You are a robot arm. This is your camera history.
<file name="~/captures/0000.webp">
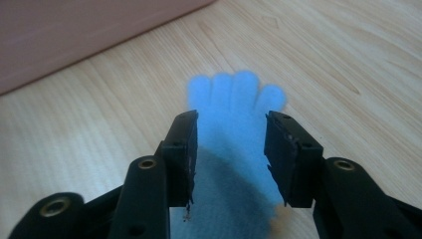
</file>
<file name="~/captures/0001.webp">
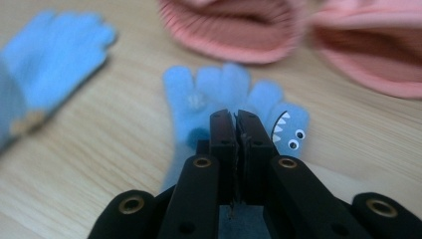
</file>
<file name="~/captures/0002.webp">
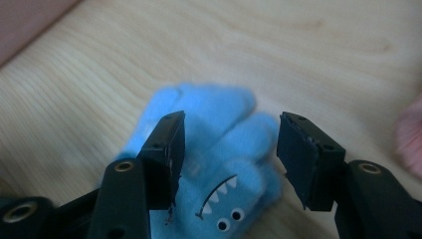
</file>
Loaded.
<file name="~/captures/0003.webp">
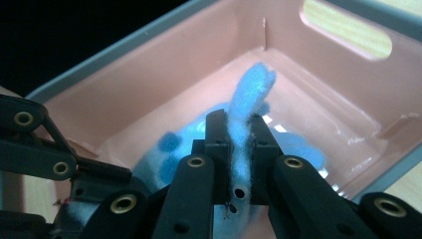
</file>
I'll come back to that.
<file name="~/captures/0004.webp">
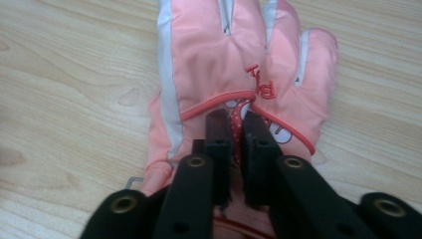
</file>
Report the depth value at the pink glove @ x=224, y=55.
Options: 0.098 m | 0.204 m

0.098 m

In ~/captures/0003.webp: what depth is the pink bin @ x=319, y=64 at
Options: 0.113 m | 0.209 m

0.209 m

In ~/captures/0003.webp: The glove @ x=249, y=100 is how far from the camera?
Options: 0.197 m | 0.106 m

0.106 m

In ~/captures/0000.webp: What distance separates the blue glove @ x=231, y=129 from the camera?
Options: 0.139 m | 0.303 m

0.139 m

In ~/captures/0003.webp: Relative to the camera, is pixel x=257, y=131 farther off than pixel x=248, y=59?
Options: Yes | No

No

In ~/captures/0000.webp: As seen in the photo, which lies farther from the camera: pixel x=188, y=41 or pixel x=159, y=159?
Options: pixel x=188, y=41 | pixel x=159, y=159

pixel x=188, y=41

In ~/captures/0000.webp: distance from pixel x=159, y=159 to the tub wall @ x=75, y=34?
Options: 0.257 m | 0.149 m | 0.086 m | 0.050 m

0.149 m

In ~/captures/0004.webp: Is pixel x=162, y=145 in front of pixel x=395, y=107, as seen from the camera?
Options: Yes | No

Yes

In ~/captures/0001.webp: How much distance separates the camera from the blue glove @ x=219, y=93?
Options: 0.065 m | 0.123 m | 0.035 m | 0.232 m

0.123 m

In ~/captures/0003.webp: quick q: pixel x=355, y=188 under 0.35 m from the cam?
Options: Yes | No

Yes

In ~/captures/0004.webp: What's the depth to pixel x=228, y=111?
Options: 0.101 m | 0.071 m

0.101 m

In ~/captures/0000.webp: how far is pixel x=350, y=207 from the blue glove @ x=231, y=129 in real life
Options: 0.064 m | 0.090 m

0.090 m

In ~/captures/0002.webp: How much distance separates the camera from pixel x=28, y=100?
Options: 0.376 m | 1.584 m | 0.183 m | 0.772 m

0.183 m

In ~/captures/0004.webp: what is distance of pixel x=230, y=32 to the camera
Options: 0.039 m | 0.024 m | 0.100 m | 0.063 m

0.100 m

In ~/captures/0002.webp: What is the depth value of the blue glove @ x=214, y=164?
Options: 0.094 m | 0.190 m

0.094 m

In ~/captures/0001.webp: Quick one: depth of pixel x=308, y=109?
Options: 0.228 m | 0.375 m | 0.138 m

0.138 m

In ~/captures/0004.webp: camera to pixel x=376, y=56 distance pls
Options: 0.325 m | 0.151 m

0.151 m

